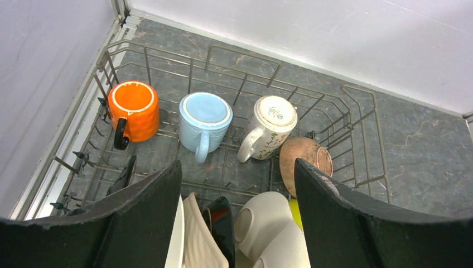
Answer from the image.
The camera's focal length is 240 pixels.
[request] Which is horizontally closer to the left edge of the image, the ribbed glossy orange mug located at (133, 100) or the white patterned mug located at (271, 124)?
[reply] the ribbed glossy orange mug
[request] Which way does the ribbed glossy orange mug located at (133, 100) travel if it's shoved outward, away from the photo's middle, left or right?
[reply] left
